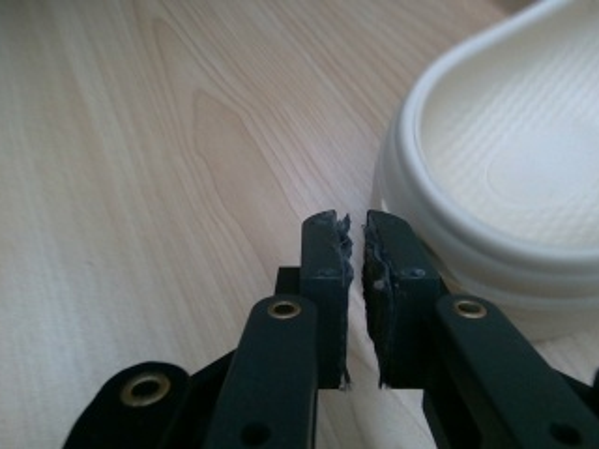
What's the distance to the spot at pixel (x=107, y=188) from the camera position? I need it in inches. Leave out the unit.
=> 6.5
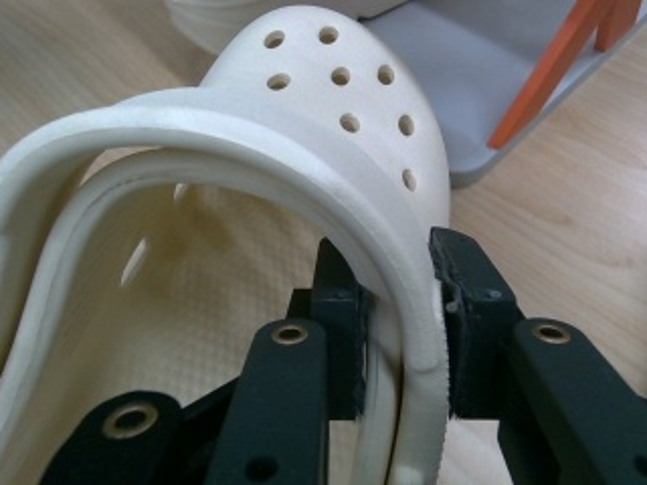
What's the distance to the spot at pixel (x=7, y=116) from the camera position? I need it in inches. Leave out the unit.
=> 11.0
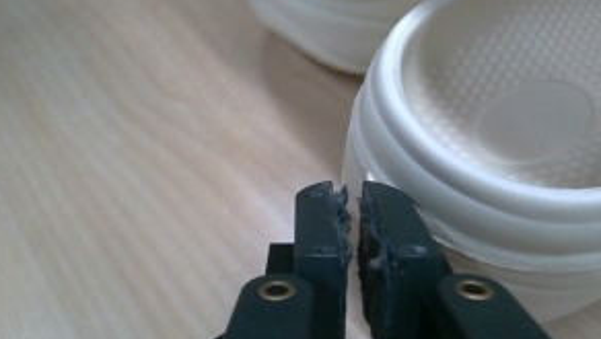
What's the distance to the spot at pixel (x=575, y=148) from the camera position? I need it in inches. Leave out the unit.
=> 3.8
